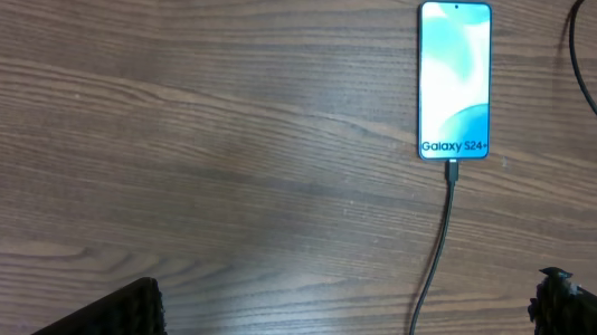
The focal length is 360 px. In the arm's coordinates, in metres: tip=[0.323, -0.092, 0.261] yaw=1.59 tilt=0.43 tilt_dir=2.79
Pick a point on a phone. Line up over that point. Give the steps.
Phone: pixel (455, 22)
Where the gripper would land: (293, 188)
Gap right in the picture ≈ 0.160 m
Gap up in the picture ≈ 0.165 m
Picture right, in the arm's axes = (cos(yaw), sin(yaw)) = (cos(1.59), sin(1.59)) = (-0.019, 1.000)
Picture up, in the arm's axes = (-sin(yaw), cos(yaw)) = (-1.000, -0.019)
Move = gap right × picture right + gap up × picture up = 0.160 × (-0.019, 1.000) + 0.165 × (-1.000, -0.019) = (-0.168, 0.157) m
Target = tip + move = (0.323, -0.092) + (-0.168, 0.157) = (0.155, 0.065) m
Length of the move = √((-0.168)² + 0.157²) = 0.230 m
Lined up before moving (within 0.02 m)? 0.230 ≥ 0.02, so no
